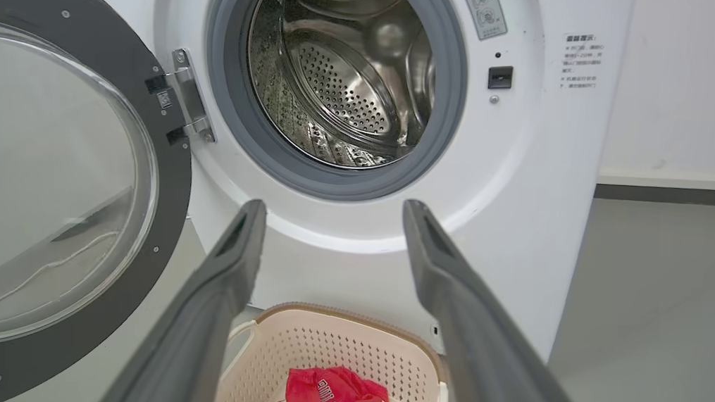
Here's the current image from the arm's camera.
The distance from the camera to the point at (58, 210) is 39.7 cm.
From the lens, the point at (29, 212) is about 37.5 cm away.
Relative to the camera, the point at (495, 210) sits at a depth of 42.7 cm.
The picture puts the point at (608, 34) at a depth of 30.3 cm.
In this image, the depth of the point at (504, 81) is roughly 36.5 cm.
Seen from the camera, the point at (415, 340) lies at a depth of 49.8 cm.
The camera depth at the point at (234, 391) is 50.0 cm.
